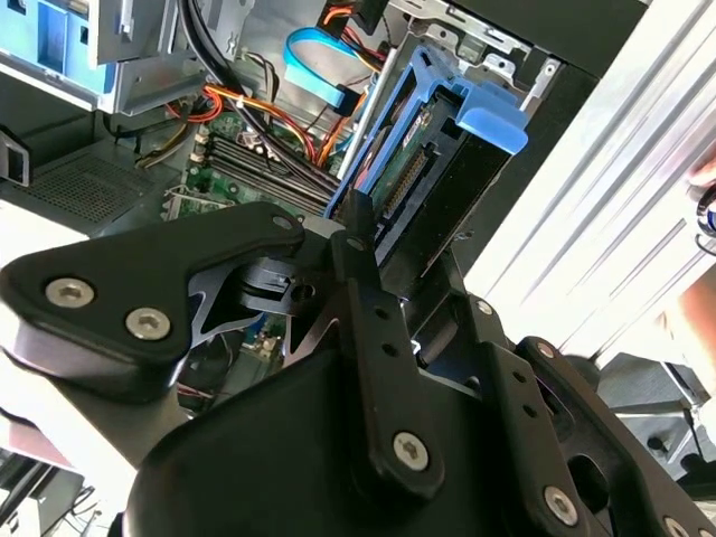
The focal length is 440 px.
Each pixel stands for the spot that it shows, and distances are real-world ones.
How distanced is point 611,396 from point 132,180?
5.599ft

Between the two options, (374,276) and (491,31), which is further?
(491,31)

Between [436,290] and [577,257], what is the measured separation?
387 mm

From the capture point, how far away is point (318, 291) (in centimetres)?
11.2

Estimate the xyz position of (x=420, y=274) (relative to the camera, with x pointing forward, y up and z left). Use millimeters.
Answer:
(142, -3, -20)

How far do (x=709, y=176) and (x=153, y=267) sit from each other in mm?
469

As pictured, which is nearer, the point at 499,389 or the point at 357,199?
the point at 499,389

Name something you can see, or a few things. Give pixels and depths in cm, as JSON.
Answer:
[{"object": "disk", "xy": [431, 168], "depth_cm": 12.4}]

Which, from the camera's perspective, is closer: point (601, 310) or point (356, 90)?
point (356, 90)

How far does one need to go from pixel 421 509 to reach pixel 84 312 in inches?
2.25

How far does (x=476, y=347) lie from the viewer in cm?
10.4

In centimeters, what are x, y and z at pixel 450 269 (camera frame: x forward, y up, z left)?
(13.6, -0.1, -2.9)

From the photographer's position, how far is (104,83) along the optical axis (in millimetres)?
262

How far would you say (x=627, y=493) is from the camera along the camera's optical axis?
8.5 cm

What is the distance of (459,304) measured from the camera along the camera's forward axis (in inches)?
4.89

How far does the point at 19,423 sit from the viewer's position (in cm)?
7.5

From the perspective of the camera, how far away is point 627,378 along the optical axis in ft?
4.999

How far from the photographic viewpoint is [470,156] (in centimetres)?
11.8
